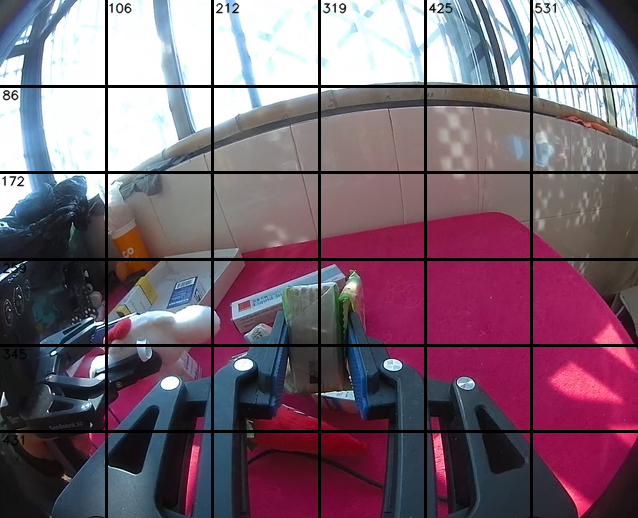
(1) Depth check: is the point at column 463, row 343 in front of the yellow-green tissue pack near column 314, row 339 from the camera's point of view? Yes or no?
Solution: no
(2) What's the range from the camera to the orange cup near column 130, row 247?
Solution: ~49.4cm
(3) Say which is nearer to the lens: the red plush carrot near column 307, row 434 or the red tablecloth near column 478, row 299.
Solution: the red plush carrot
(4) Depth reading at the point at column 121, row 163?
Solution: ~64.3cm
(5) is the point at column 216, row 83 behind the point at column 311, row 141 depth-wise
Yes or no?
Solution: yes
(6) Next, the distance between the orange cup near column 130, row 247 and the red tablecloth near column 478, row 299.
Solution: ~72.8cm
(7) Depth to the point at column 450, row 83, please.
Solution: ~38.4cm
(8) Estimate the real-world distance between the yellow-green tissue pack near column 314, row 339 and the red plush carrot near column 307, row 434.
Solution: ~11.3cm
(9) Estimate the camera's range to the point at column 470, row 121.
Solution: ~38.8cm
